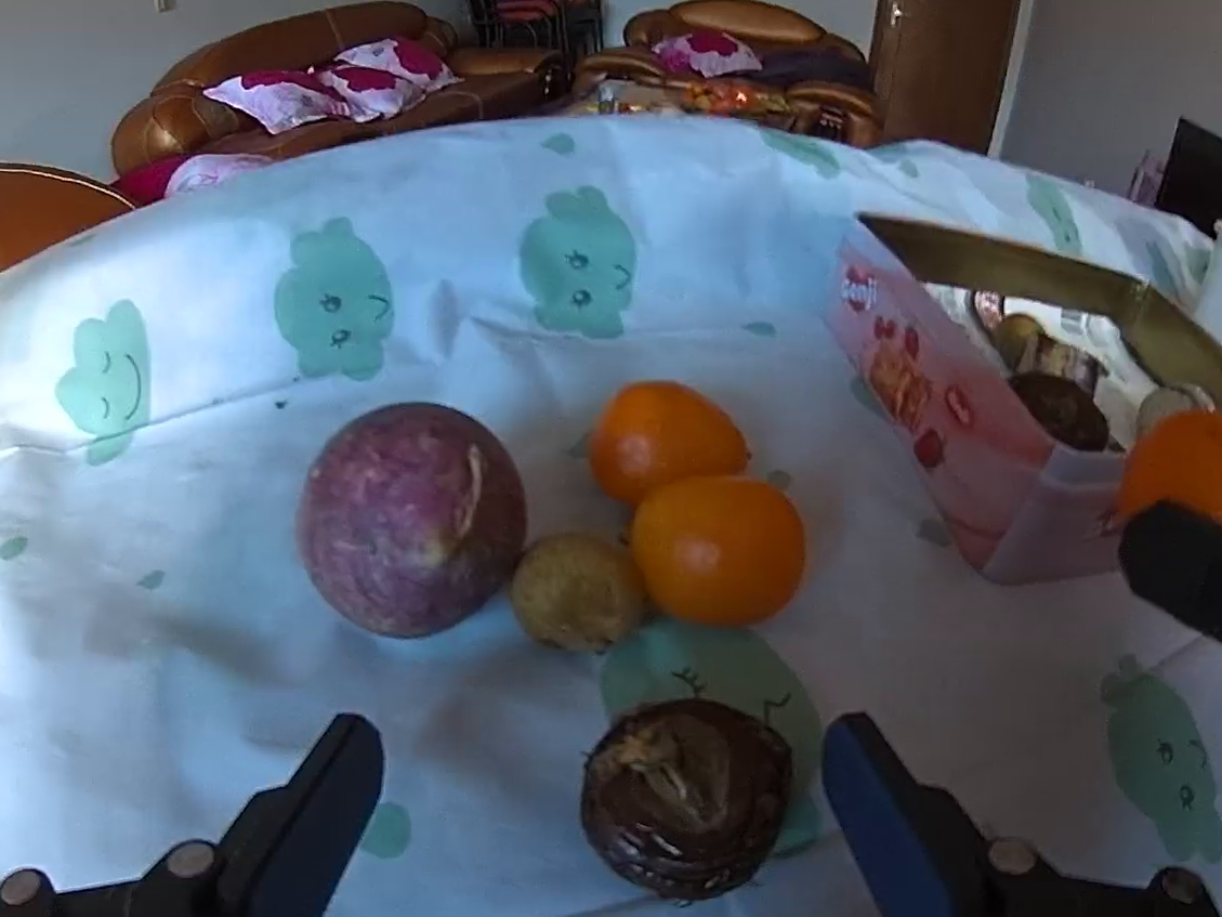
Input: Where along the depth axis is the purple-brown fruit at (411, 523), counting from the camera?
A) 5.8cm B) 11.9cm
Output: B
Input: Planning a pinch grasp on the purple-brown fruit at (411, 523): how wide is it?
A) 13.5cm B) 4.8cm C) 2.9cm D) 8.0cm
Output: B
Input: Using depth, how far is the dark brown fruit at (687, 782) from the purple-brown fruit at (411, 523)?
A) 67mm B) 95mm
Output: A
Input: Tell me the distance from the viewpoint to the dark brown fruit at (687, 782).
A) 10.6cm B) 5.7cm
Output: A
